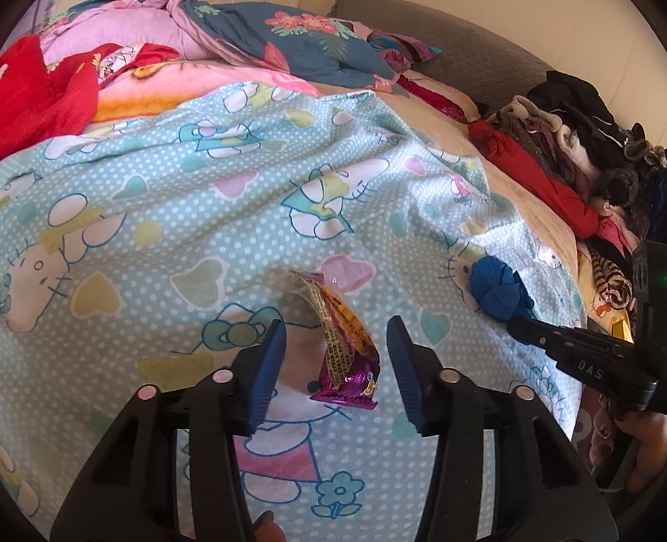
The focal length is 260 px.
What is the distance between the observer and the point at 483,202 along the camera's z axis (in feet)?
1.027

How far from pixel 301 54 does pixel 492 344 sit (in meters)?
0.735

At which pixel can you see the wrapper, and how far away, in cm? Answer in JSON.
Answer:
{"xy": [343, 355], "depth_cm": 10.9}

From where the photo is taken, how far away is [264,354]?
0.090m

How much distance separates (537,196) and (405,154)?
59.5 cm

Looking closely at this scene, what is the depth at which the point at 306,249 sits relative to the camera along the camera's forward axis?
16.7cm

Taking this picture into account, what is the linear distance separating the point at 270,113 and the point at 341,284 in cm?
19.2

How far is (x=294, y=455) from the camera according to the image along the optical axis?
3.75 inches

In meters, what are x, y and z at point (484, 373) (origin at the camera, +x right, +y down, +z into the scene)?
(0.103, 0.071, 0.150)

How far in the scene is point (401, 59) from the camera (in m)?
0.857

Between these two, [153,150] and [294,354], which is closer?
[294,354]

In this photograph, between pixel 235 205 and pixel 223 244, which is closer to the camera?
pixel 223 244

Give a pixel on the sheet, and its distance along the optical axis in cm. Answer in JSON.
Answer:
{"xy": [161, 196], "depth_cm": 15.1}

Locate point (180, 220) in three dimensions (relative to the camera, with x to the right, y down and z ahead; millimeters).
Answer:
(-96, -31, 145)

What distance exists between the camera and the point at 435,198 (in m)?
0.274

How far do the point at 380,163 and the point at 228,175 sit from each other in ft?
0.449

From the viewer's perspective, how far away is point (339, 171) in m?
0.196

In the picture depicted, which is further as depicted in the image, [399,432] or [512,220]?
[512,220]

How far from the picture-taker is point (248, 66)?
0.523 metres
